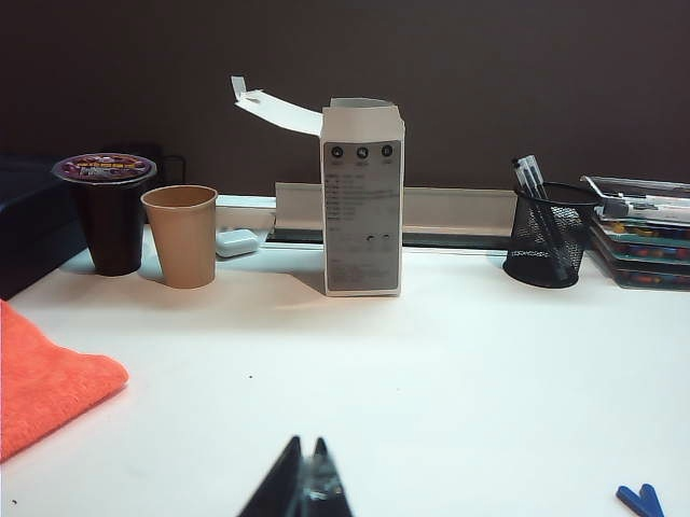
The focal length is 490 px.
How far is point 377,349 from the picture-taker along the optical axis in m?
0.427

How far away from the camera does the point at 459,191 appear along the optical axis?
71.1 centimetres

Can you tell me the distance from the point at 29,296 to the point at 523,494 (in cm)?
48.1

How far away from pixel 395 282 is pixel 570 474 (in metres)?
0.247

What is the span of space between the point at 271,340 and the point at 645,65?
1.998 feet

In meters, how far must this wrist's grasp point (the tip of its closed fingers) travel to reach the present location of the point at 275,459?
0.240

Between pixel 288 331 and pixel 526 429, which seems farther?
pixel 288 331

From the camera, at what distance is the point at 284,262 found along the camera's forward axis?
1.921ft

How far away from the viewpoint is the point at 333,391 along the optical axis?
375mm

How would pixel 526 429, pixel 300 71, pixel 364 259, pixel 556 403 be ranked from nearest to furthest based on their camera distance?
pixel 526 429, pixel 556 403, pixel 364 259, pixel 300 71

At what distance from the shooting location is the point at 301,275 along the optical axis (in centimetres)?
55.4

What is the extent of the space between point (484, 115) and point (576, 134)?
134 millimetres

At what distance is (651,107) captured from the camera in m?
0.678

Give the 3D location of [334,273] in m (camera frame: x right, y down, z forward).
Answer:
(-0.020, 0.014, 0.500)

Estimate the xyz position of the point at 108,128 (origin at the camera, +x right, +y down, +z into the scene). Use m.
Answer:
(-0.350, -0.187, 0.701)

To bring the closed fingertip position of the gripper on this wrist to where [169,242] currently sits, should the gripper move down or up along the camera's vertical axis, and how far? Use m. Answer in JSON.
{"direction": "up", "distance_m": 0.055}

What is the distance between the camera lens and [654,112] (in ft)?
2.235

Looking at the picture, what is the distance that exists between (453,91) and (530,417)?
46.8 centimetres

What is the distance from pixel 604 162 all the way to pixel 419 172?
0.265 m

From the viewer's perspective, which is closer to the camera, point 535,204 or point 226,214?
point 535,204

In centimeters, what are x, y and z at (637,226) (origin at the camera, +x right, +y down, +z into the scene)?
(34.0, -4.0, 59.0)

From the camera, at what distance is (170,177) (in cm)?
72.0

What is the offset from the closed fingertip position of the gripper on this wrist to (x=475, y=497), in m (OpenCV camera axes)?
(0.082, 0.103, 0.198)

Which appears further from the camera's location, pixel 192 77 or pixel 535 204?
pixel 192 77

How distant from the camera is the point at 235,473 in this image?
0.303 metres

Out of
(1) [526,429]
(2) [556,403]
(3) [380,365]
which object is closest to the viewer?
(1) [526,429]

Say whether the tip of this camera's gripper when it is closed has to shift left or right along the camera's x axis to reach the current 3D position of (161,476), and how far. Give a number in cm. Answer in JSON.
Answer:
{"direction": "left", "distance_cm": 10.8}
